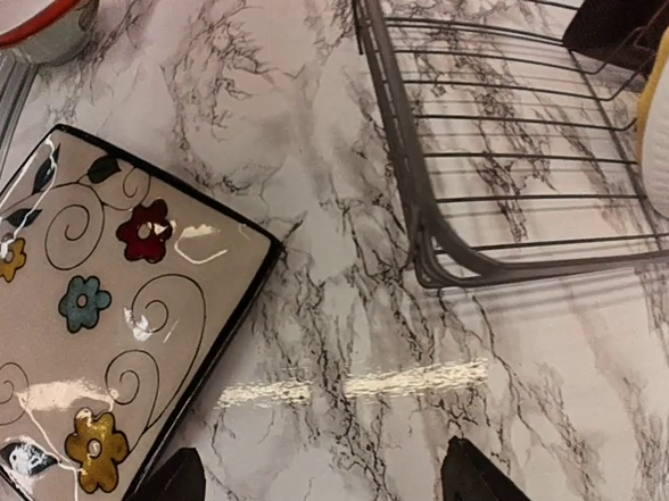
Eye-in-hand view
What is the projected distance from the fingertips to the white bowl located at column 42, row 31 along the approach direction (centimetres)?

22.4cm

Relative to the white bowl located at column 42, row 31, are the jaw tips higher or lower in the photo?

lower

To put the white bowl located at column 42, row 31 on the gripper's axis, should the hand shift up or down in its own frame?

up

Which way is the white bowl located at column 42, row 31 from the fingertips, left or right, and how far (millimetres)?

222mm to the left

